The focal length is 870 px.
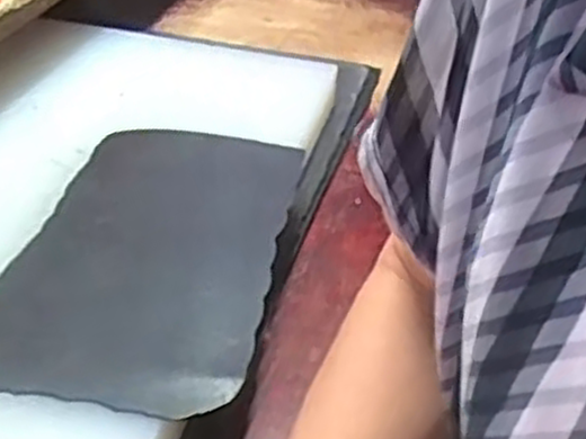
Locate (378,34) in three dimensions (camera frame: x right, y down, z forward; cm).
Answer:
(10.5, -23.0, 108.1)

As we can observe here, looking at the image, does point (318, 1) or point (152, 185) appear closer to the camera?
point (152, 185)

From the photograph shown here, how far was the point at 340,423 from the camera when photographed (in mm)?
373

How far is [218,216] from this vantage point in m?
0.631

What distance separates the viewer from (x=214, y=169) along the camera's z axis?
0.675 meters

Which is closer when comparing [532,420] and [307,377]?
[532,420]

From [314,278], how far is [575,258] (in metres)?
0.432

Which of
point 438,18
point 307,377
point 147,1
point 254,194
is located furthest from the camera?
point 147,1

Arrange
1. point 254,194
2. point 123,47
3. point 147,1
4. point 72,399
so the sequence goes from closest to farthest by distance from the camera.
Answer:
point 72,399 < point 254,194 < point 123,47 < point 147,1

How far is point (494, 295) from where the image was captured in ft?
0.849

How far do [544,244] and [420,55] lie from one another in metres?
0.099

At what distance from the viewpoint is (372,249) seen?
2.306 ft

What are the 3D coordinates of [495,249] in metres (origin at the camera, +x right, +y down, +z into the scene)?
(0.060, 0.009, 0.257)

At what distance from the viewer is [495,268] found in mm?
257

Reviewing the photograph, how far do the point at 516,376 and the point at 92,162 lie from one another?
18.69 inches

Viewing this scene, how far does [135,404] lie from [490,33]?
29.3 cm

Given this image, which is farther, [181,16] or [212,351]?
[181,16]

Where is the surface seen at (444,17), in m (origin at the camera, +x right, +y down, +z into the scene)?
(0.053, -0.071, 0.307)

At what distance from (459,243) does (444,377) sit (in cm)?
5.9

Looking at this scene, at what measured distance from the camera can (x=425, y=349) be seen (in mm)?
385

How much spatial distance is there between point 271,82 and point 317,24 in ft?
0.808

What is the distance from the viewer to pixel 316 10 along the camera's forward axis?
114.9 cm

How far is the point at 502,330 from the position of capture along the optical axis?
0.258 m
